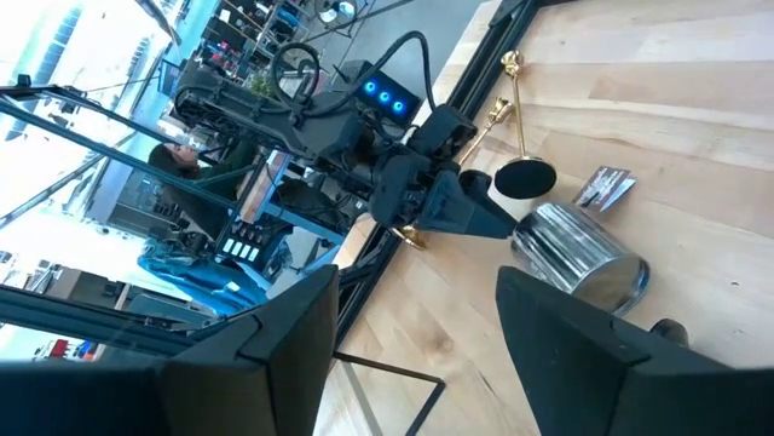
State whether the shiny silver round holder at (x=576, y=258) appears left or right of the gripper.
Right
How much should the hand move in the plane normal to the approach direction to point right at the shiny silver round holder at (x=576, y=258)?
0.143 m to the right, then 0.088 m down
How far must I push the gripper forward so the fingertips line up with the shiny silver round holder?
0.188 m
